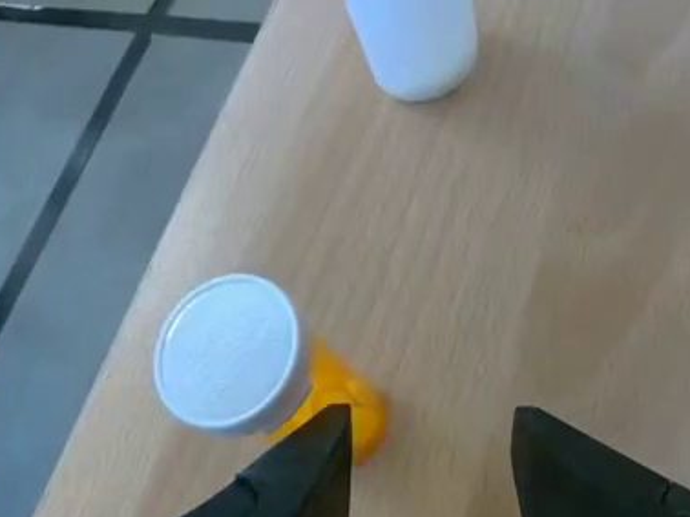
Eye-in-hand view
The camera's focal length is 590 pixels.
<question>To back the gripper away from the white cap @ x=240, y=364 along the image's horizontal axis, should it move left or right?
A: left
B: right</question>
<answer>B</answer>
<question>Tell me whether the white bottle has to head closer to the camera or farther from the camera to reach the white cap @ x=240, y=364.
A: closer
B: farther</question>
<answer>A</answer>
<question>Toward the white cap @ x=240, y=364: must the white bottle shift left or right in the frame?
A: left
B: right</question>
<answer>A</answer>
